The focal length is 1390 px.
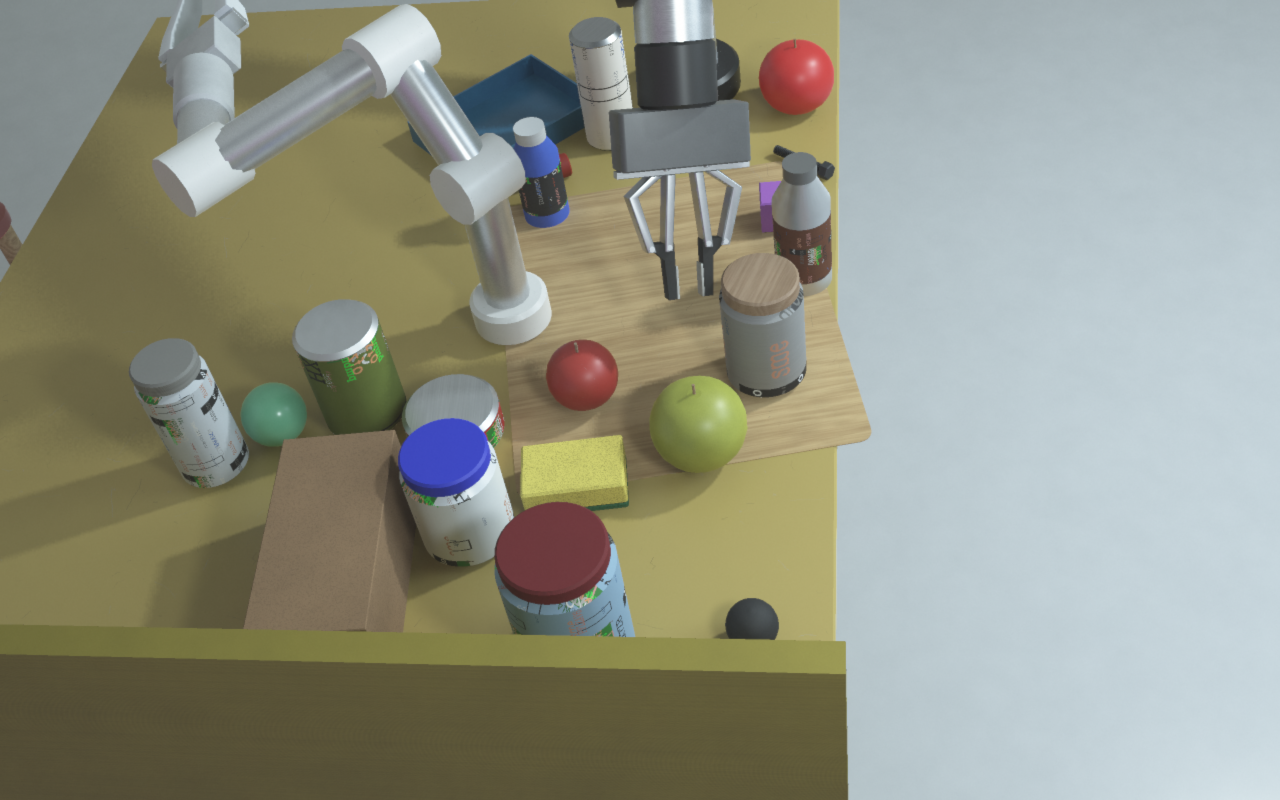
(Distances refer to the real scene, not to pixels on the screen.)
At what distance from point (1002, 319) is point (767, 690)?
1.507 meters

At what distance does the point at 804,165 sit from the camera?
120.6cm

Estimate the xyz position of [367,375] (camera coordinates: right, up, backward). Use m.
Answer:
(-0.231, 0.021, -1.179)

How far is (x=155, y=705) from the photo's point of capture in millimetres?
825

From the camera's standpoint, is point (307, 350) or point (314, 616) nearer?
point (314, 616)

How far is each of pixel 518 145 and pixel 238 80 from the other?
1.618 ft

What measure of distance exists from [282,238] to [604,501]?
0.520 meters

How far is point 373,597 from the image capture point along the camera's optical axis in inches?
39.96

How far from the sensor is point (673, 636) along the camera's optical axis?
3.469ft

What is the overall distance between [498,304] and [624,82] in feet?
0.998

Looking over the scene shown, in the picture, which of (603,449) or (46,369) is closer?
(603,449)

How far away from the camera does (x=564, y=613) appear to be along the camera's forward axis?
37.19 inches

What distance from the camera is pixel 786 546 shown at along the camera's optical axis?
110.1cm

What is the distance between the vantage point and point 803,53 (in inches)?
56.33

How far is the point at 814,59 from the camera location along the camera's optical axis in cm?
143.0

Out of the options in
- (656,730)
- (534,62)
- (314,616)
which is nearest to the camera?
(656,730)

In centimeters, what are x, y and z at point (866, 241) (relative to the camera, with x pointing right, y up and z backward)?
(37.4, 26.2, -229.8)

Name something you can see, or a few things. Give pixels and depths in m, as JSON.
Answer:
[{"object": "jar", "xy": [188, 412], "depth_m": 1.144}]
